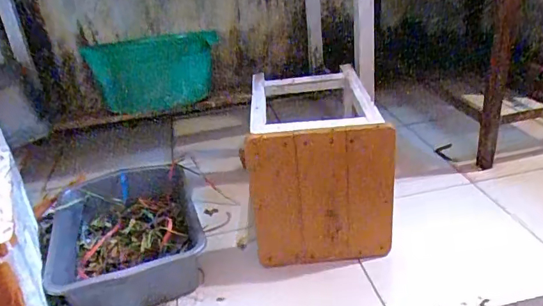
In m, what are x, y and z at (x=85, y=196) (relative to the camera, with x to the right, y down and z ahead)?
(-0.454, 0.107, 1.131)

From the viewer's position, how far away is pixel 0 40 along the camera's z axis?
60.59 inches

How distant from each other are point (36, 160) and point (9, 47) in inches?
19.01

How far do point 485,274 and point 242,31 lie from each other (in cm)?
102.6

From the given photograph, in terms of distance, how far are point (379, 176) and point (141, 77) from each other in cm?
101.9

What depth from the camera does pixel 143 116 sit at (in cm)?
163.6

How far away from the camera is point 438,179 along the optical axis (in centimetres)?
117.5

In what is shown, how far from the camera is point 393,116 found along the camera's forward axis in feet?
4.74

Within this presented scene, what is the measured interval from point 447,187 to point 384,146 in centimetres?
38.2

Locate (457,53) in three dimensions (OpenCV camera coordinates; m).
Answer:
(0.523, -0.280, 1.303)

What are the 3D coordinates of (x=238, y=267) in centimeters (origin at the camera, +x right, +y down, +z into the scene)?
(-7.2, 25.0, 100.9)

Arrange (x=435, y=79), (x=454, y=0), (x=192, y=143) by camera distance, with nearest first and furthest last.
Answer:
(x=454, y=0) → (x=435, y=79) → (x=192, y=143)

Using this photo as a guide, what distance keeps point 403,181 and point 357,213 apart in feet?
0.85

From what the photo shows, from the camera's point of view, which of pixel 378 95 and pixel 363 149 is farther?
pixel 378 95

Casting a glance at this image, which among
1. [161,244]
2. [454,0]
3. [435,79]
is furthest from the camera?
[435,79]

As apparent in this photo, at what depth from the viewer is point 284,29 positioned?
4.202ft

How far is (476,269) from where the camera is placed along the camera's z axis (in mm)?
1171

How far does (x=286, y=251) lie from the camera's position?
1019 mm

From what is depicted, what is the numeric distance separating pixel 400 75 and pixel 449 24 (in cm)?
20.3

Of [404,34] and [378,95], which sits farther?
[378,95]

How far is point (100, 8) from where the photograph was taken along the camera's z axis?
1.62 m

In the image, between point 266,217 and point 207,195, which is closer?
point 266,217

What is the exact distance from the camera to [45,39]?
1.64m
